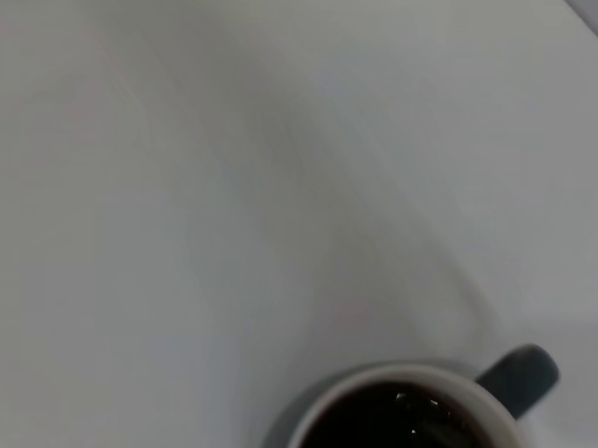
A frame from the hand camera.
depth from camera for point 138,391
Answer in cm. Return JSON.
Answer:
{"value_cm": 29.0}
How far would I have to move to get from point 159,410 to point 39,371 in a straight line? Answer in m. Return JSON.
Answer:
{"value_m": 0.051}
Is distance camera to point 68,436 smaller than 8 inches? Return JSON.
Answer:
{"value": false}
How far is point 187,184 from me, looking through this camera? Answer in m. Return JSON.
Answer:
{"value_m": 0.322}
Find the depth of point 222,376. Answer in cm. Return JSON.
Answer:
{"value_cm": 29.4}
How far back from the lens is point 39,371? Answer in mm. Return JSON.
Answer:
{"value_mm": 290}
